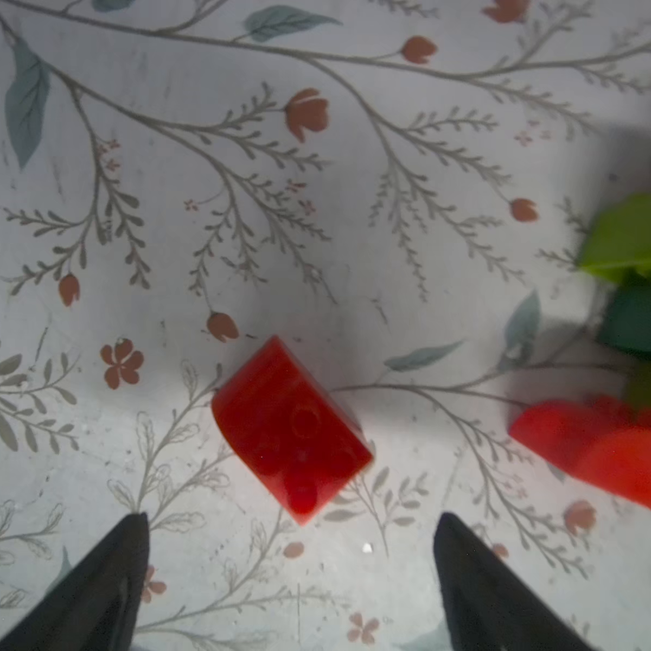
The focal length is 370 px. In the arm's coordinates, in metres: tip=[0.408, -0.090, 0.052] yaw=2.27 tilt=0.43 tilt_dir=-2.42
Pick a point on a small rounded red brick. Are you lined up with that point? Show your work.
Small rounded red brick: pixel (288, 431)
Spot straight below the gripper: (286, 493)
Error right in the image ≈ 0.000 m
Error up in the image ≈ 0.018 m
Image right, in the arm's axes = (cos(yaw), sin(yaw)) = (cos(2.27), sin(2.27)) = (-0.644, 0.765)
Image up, in the arm's axes = (-sin(yaw), cos(yaw)) = (-0.765, -0.644)
Move = error right × image right + error up × image up = 0.000 × (-0.644, 0.765) + 0.018 × (-0.765, -0.644) = (-0.014, -0.012) m
Target = tip + move = (0.408, -0.090) + (-0.014, -0.012) = (0.394, -0.102) m
Length of the move = √((-0.014)² + (-0.012)²) = 0.018 m
Lined up (within 0.02 m)? 0.018 < 0.02, so yes
